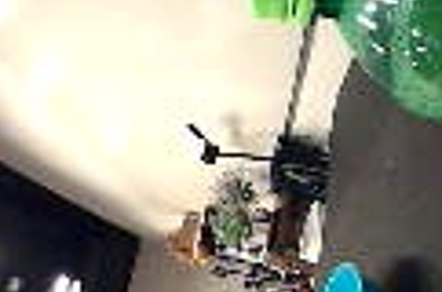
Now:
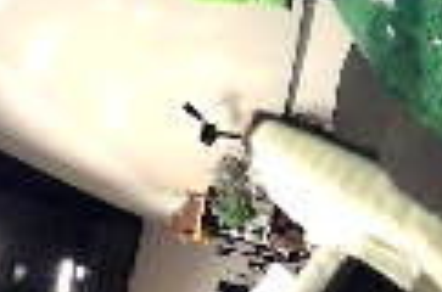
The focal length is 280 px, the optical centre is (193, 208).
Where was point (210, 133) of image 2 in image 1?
[211, 153]
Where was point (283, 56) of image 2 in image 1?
[283, 81]
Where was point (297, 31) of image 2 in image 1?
[297, 57]
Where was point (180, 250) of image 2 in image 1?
[177, 269]
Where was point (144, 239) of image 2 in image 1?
[141, 258]
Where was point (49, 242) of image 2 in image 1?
[46, 256]
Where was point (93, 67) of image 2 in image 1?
[100, 85]
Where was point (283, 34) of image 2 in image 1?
[283, 61]
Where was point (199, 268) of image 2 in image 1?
[195, 287]
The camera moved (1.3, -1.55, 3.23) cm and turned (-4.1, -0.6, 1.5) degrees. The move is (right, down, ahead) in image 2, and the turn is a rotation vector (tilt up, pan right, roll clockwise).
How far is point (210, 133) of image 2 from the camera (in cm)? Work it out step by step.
In image 1: (211, 153)
Lens distortion: small
With the camera's turn undone = (211, 153) rotated by (4.1, 0.6, -1.5) degrees = (213, 131)
Shift in x = 213 - 210 = 3 px, too small to triangulate
Depth by eye ~ 128.0 cm
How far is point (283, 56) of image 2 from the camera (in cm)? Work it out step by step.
In image 1: (283, 81)
Lens distortion: too large to triangulate
Depth by eye ~ 82.3 cm
